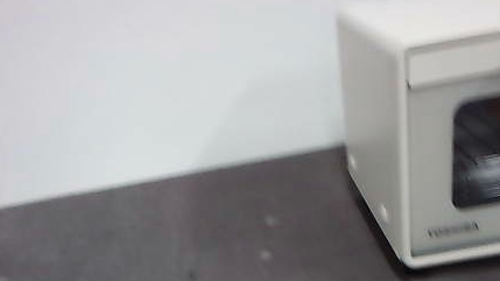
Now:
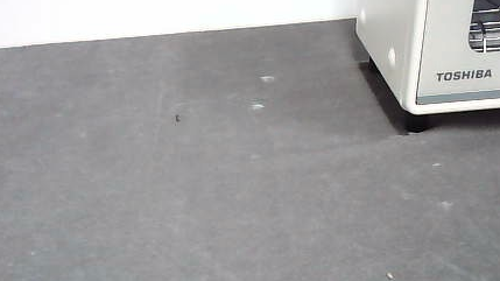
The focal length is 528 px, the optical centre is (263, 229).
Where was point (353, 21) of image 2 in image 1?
[344, 152]
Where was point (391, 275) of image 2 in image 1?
out of view
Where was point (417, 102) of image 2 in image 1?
[413, 254]
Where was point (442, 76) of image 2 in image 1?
[432, 232]
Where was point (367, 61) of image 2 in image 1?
[362, 200]
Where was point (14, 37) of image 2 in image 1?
[34, 193]
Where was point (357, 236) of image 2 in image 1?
out of view
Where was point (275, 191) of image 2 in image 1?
out of view
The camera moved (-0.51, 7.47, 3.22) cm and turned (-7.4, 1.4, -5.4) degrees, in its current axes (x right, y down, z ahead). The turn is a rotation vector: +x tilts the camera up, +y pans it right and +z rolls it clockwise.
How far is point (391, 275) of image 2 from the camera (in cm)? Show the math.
Match in image 1: out of view, so can't triangulate
Estimated depth ≈ 30.1 cm
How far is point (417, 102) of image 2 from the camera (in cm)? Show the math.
Match in image 1: (413, 254)
Lens distortion: small
Without the rotation = (413, 254) rotated by (7.4, -1.4, 5.4) degrees = (399, 199)
Disparity in y = 199 − 102 = 97 px
Pixels from centre = 199 − 229 = -30 px
Depth = (focal length × move down − pixels from centre × move ahead) ÷ disparity = (528 × 7.47 − (-30) × 3.22) ÷ 97 = (3944.16 − (-96.6)) ÷ 97 = 4040.76 ÷ 97 = 41.7 cm
